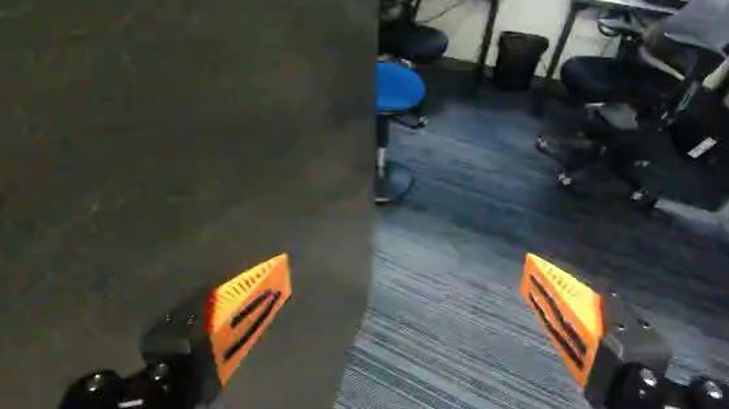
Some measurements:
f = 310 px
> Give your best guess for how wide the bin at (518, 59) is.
about 32.1 cm
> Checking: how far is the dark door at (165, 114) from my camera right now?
about 18.2 cm
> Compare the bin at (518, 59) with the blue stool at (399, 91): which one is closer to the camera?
the blue stool
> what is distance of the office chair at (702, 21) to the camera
about 133.6 cm
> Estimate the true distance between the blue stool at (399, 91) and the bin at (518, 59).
about 172.1 cm
